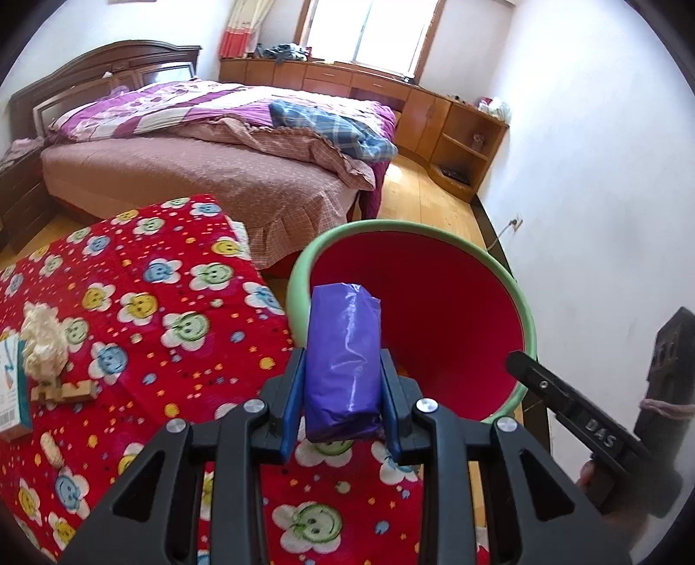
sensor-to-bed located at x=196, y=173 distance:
0.59 m.
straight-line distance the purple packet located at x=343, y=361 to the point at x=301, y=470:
0.09 m.
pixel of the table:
x=143, y=277
